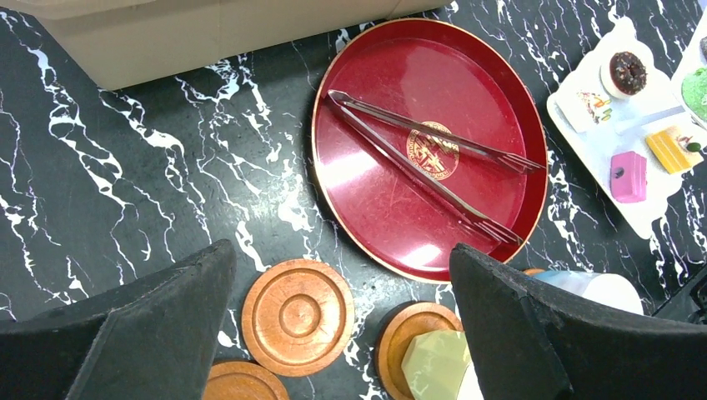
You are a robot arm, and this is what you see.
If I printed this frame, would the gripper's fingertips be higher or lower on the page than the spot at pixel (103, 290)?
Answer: higher
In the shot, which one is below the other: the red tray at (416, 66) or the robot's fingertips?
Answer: the robot's fingertips
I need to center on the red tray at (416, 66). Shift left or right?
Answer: right
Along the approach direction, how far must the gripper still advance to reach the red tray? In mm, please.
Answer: 320
